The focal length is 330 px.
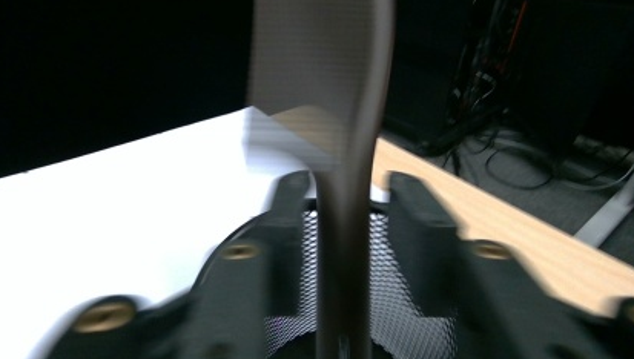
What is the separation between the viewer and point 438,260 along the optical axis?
0.08 m

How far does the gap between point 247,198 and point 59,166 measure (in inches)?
7.76

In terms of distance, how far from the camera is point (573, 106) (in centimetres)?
120.9

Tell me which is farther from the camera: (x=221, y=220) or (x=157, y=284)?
(x=221, y=220)

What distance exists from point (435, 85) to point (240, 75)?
3.665ft

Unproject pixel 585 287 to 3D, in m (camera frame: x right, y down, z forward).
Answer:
(0.190, 0.077, 0.233)

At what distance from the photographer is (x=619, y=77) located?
124.0cm

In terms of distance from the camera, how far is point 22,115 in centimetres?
35.4

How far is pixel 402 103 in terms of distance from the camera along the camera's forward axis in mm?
1524

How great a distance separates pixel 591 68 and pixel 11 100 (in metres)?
1.52

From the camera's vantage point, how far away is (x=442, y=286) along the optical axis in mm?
80

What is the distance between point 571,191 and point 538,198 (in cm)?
16.1

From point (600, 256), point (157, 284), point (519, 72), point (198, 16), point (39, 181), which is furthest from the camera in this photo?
point (519, 72)

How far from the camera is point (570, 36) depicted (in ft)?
4.07

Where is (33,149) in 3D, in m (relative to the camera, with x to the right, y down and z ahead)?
(-0.316, -0.033, 0.368)

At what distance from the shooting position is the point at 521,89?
61.69 inches

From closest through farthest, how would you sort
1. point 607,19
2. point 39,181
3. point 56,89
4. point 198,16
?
point 39,181, point 56,89, point 198,16, point 607,19

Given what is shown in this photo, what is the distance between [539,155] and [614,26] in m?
0.59

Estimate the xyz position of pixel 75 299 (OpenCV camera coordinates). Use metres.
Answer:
(-0.150, 0.075, 0.206)

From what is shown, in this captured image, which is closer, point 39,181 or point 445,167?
point 39,181

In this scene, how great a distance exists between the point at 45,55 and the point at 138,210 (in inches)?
8.49

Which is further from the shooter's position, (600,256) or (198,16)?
(198,16)

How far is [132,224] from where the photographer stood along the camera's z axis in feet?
0.85
